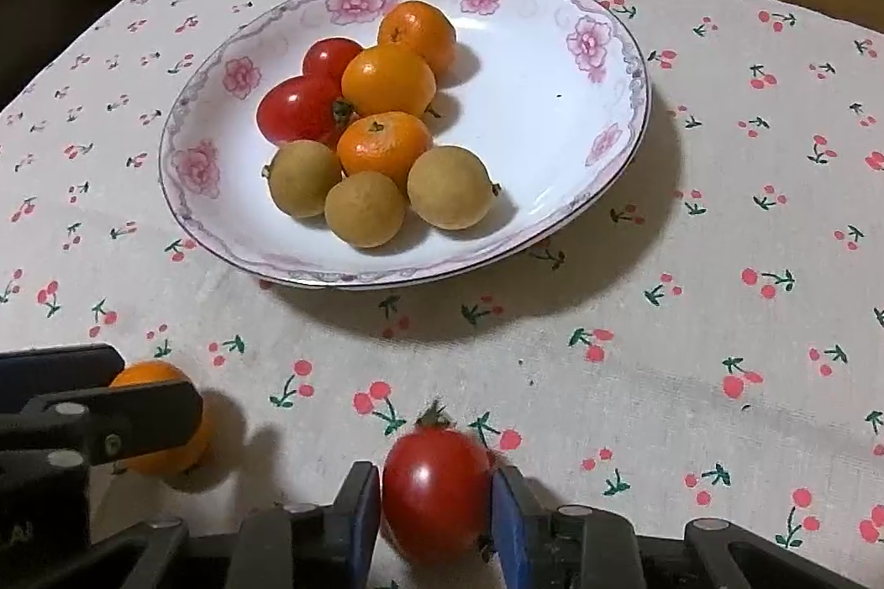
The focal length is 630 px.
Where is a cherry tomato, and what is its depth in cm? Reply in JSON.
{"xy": [437, 496], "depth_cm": 13.6}
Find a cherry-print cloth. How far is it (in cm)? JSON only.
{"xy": [805, 222], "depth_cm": 20.1}
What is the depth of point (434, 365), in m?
0.20
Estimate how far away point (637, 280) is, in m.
0.20
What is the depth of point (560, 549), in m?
0.10
